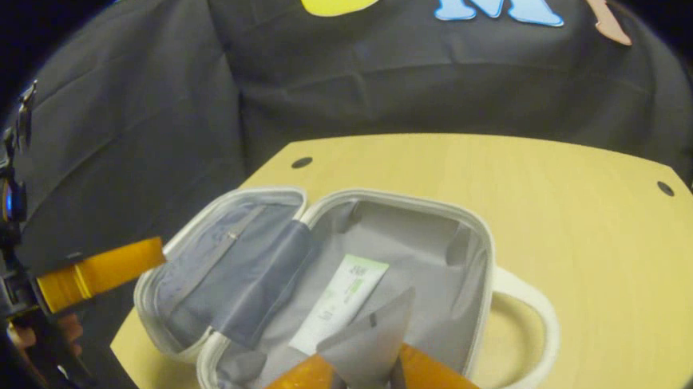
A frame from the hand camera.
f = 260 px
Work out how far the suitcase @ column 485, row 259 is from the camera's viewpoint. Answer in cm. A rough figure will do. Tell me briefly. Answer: Looking through the camera, the suitcase @ column 485, row 259 is about 20cm away.
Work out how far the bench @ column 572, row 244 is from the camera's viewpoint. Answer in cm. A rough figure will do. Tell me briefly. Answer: Looking through the camera, the bench @ column 572, row 244 is about 23cm away.
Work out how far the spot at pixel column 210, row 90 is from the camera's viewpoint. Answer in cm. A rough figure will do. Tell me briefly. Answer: Looking through the camera, the spot at pixel column 210, row 90 is about 79cm away.
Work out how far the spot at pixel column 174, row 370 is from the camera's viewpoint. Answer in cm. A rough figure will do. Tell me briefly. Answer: Looking through the camera, the spot at pixel column 174, row 370 is about 19cm away.
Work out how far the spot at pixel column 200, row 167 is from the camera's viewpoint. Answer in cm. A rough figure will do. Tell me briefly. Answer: Looking through the camera, the spot at pixel column 200, row 167 is about 80cm away.
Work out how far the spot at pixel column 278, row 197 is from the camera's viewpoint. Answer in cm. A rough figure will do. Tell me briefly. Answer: Looking through the camera, the spot at pixel column 278, row 197 is about 39cm away.
